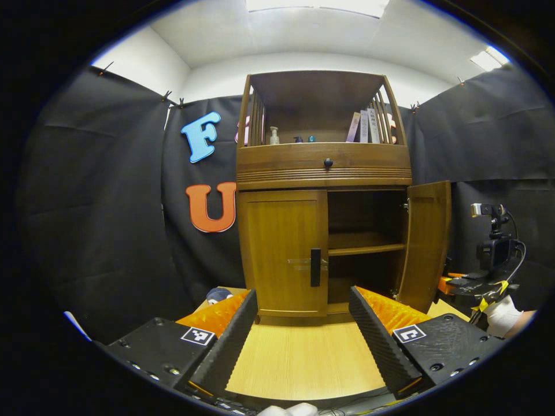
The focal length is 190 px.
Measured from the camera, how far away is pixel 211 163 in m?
0.95

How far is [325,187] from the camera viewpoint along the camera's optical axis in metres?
0.50

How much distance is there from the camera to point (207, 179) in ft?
3.13

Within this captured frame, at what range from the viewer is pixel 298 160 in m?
0.51

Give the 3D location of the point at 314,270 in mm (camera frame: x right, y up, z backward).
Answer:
(102, -204, -492)

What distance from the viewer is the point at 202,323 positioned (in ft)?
0.29

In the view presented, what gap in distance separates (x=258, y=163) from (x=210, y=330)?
500mm

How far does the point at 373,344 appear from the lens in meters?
0.07

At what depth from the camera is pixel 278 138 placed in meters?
0.80

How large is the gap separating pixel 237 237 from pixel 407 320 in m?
0.93

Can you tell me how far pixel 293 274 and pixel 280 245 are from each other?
111 millimetres

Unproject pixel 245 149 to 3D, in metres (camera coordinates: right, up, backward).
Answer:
(-0.100, 0.202, -0.535)

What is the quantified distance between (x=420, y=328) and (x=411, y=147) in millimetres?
1280

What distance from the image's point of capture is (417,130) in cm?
90.1

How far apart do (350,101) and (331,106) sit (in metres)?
0.10

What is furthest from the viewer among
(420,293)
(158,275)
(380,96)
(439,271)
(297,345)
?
(158,275)

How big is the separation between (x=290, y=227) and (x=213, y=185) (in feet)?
2.01

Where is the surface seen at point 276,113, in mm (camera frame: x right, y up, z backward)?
(-25, 544, -831)

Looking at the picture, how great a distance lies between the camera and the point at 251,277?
1.834ft

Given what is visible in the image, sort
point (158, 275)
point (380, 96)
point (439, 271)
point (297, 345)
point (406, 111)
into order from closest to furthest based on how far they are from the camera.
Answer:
1. point (439, 271)
2. point (297, 345)
3. point (380, 96)
4. point (158, 275)
5. point (406, 111)

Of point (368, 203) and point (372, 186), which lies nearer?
point (372, 186)

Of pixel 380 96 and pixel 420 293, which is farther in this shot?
pixel 380 96
